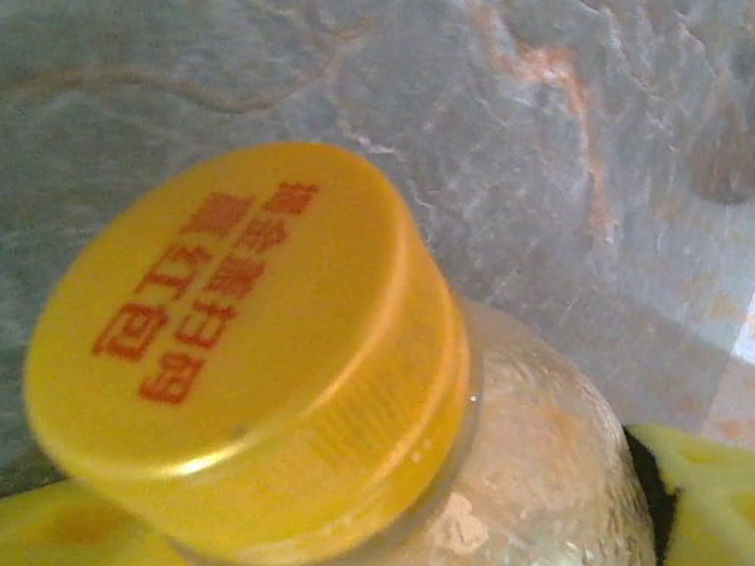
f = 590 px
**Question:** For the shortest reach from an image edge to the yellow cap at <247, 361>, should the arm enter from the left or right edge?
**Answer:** left

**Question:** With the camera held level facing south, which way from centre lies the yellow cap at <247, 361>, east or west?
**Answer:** east

